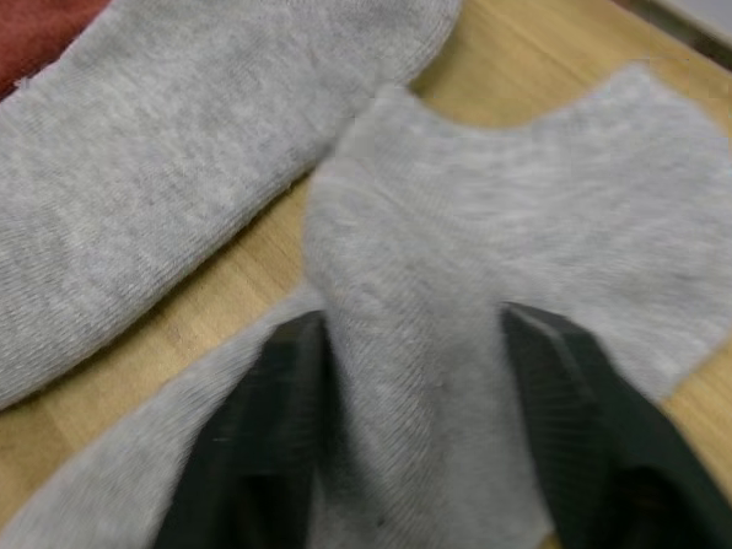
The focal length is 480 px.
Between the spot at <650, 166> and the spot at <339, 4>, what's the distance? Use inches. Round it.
Straight line: 4 in.
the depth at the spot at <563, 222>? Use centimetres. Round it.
Maybe 11 cm.
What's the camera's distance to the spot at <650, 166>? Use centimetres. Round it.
Estimated at 12 cm.
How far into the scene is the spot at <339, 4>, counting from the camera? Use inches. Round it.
The depth is 5 in.
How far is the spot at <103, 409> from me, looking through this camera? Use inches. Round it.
It's 4 in away.
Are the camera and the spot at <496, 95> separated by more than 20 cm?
no
